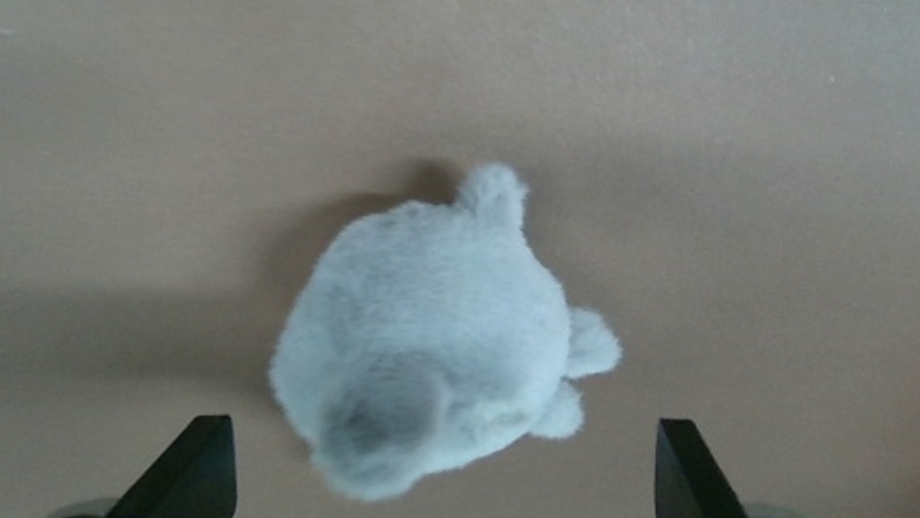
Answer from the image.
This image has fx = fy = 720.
left/right distance from the fingertips to the toy at x=429, y=349
In m, please. Leave out the unit. Use signs: + is right.

-0.006

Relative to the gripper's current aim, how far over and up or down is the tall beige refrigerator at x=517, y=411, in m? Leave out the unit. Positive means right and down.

not found

